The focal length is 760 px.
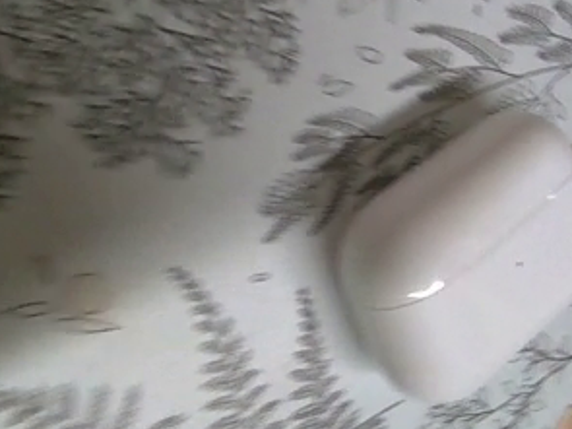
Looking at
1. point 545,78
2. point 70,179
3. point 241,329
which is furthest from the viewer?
point 545,78

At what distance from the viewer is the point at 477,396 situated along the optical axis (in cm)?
18.0

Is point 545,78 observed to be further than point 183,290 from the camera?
Yes

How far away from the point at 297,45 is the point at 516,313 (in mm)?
69

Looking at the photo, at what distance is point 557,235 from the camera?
0.159m

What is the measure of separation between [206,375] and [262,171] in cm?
3.8

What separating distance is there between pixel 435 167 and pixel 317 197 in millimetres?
24

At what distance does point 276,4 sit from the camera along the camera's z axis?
5.43 inches

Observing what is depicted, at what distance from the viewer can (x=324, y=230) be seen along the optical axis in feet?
0.493

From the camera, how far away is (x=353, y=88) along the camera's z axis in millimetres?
150

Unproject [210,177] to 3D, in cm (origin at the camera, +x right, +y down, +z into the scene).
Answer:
(-1.4, -0.7, 13.5)

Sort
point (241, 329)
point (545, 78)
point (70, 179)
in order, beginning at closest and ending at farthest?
1. point (70, 179)
2. point (241, 329)
3. point (545, 78)

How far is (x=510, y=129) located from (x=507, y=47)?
0.026 m

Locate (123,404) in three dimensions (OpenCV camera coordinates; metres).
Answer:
(-0.028, 0.032, 0.131)

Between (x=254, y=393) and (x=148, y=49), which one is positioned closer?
(x=148, y=49)

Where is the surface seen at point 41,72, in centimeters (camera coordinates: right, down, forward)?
(-3.9, -2.2, 11.6)

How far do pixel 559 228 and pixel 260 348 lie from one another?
66 mm

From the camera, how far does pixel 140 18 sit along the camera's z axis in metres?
0.124

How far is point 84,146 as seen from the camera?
12.1cm

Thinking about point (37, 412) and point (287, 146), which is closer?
point (37, 412)

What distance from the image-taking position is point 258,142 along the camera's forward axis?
0.457 ft

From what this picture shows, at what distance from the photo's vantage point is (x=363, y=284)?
140 millimetres
